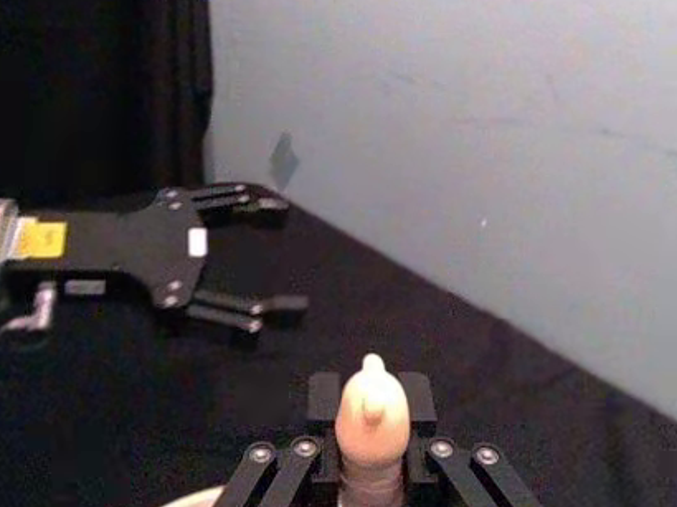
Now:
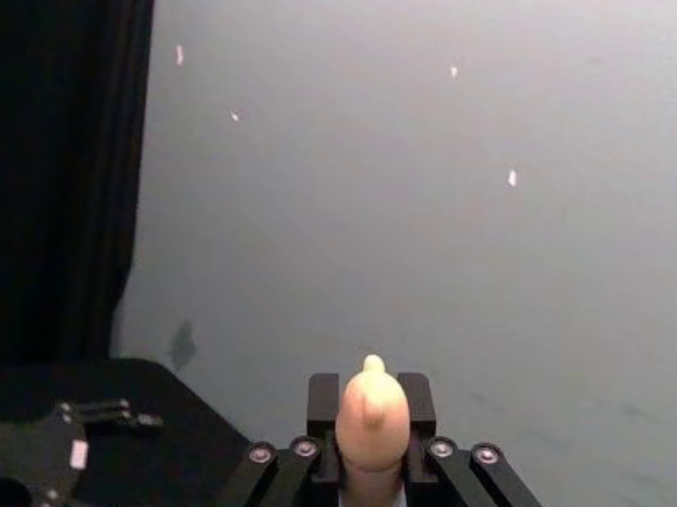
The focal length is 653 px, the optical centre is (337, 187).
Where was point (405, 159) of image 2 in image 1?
out of view
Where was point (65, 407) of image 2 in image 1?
[172, 194]
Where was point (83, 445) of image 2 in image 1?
[200, 232]
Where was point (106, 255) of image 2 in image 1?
[185, 78]
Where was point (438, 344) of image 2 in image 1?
[612, 95]
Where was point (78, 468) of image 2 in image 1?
[199, 256]
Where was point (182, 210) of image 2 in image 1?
[261, 11]
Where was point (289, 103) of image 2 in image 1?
out of view
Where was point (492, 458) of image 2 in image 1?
on the gripper
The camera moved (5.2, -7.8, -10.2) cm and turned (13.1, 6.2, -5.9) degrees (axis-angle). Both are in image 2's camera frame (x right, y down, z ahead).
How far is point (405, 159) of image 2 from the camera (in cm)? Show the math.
Same point in image 1: out of view, so can't triangulate
Depth by eye: about 60.9 cm
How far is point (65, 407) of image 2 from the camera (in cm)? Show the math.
Same point in image 1: (172, 194)
Lens distortion: small
With the camera's turn undone = (172, 194) rotated by (-13.1, -6.2, 5.9) degrees = (81, 327)
Shift in y = 327 - 407 = -80 px
Pixels from centre = 327 - 187 = 140 px
Depth = (focal length * move down - pixels from centre * move ahead) / shift = (653 * (-7.8) - 140 * (-10.2)) / (-80) = (-5093.4 - (-1428)) / (-80) = -3665.4 / (-80) = 45.8 cm
